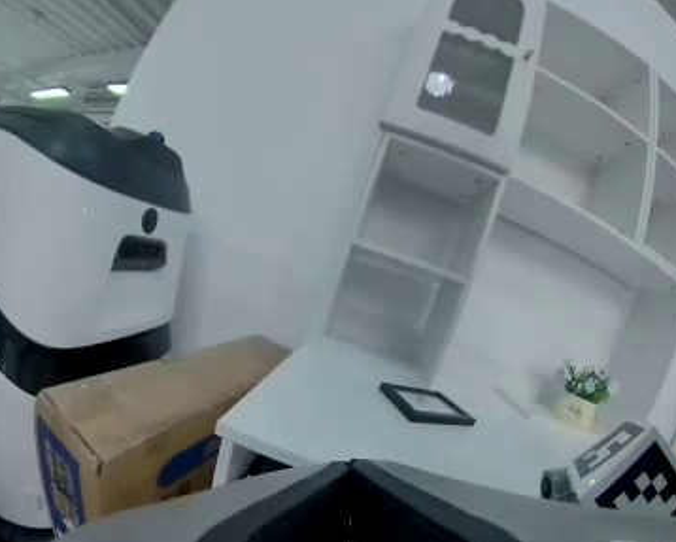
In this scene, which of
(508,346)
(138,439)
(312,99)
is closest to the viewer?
(138,439)

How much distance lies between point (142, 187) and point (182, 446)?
488 mm

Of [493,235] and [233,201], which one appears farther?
[233,201]

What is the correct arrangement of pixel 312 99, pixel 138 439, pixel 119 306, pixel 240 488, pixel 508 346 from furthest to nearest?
pixel 312 99 → pixel 508 346 → pixel 119 306 → pixel 138 439 → pixel 240 488

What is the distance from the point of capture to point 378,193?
85.0 centimetres

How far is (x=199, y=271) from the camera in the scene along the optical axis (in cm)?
92.9

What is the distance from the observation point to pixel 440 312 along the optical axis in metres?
0.681

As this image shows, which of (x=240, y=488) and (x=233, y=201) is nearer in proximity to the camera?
(x=240, y=488)

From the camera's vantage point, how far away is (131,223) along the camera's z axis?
1.659 feet

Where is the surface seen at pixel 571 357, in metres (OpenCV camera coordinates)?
(0.778, 0.267, 0.748)

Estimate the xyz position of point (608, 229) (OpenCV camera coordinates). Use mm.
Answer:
(652, -126, 533)

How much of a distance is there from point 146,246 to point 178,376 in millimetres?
299

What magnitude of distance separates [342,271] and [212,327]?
563mm

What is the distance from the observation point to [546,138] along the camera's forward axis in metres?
0.782

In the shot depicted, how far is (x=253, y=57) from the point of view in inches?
36.80

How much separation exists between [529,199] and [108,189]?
88.9 cm

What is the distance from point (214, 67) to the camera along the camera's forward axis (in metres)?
0.958

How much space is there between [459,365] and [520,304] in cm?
27.0

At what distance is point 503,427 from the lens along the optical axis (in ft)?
1.534

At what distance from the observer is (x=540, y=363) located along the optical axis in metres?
0.762

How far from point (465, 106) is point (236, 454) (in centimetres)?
76.9

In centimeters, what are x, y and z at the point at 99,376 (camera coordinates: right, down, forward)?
(-36.7, 14.7, 34.4)
